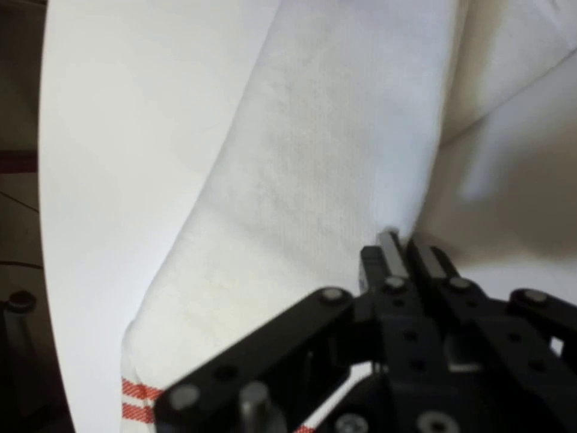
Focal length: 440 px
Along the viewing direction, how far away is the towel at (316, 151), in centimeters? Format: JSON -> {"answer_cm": 17.3}
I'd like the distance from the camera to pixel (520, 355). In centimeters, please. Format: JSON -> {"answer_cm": 9.0}
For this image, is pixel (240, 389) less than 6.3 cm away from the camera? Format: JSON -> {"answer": false}
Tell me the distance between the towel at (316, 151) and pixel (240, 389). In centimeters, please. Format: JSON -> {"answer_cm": 10.6}
